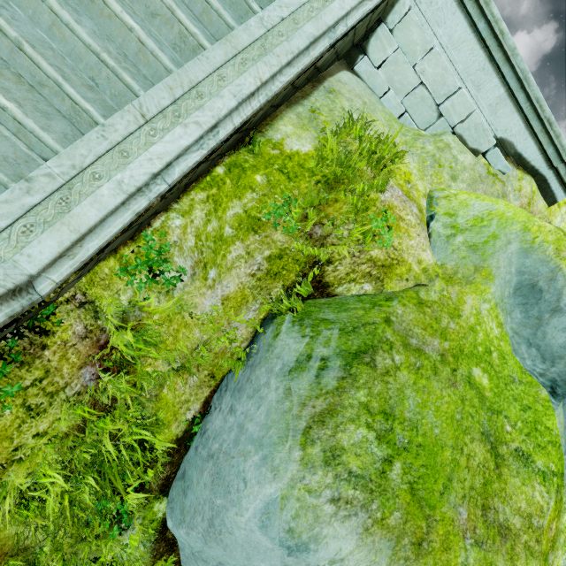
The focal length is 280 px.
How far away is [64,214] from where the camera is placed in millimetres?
2006

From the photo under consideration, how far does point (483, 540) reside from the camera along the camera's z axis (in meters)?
2.53

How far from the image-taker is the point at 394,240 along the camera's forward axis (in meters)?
3.69

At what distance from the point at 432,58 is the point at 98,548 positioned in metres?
7.94

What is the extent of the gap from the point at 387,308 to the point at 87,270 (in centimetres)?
296

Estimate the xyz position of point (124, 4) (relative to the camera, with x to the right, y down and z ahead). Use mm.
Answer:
(-1354, -2373, 2414)

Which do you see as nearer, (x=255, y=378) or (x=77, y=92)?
(x=77, y=92)

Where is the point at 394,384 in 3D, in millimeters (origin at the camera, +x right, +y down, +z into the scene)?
(1116, 1010, 2822)

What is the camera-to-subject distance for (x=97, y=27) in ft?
7.79

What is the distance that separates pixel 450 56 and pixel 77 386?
7.30 m

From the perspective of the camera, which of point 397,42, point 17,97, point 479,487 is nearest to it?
point 17,97

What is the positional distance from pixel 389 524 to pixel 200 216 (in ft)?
10.8

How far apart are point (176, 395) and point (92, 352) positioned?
1062 millimetres

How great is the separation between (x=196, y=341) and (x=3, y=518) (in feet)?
6.55

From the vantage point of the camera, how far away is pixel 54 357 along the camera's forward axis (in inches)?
90.4

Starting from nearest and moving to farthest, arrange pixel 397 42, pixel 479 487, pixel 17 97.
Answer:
pixel 17 97 → pixel 479 487 → pixel 397 42

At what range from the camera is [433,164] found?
4.88m

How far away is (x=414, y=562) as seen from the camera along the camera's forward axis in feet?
7.49

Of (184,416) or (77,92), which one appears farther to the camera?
(184,416)

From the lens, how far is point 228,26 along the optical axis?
276cm

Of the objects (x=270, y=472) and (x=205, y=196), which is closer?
(x=270, y=472)

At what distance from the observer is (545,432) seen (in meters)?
3.38

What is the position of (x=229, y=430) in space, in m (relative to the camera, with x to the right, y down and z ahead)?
(-0.55, 1.52, 2.93)
